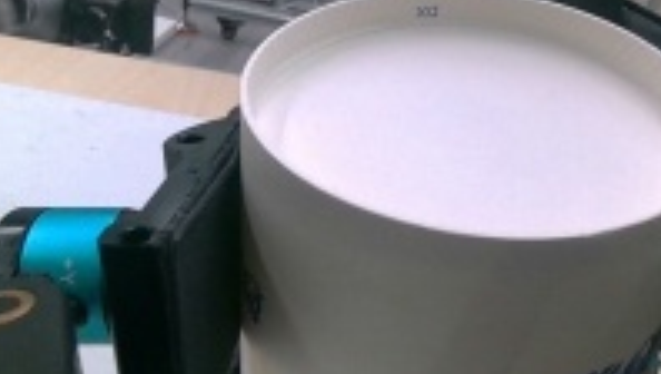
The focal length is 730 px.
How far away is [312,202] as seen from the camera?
7.5 cm

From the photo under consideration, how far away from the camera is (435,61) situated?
9.8 centimetres

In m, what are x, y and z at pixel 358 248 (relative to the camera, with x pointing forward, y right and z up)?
(0.073, 0.003, -0.006)

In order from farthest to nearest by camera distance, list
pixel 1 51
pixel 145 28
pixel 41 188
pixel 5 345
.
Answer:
pixel 145 28, pixel 1 51, pixel 41 188, pixel 5 345

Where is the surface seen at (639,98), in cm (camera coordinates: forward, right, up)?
(9.1, 4.0, 1.1)

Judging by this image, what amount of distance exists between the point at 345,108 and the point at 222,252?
0.02 meters

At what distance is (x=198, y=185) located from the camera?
8.6 centimetres

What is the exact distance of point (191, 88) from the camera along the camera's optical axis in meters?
0.52

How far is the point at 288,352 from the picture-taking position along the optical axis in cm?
8.7

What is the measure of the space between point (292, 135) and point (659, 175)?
0.04 m

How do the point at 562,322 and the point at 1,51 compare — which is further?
the point at 1,51

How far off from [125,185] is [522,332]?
0.34 m

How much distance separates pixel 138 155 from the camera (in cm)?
41.5

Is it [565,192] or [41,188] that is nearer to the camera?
[565,192]

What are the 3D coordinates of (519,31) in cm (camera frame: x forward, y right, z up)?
(10.6, 2.8, 2.3)

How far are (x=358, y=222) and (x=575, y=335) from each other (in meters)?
0.03

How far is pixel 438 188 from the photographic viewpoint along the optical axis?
0.08 metres

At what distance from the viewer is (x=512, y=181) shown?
7.9 cm

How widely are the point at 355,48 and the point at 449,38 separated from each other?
1.4 centimetres

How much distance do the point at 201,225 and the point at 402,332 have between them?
0.03 metres

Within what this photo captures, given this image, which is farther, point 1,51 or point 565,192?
point 1,51

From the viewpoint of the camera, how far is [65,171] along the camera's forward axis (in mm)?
388

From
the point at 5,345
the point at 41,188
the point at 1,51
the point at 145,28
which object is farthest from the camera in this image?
the point at 145,28
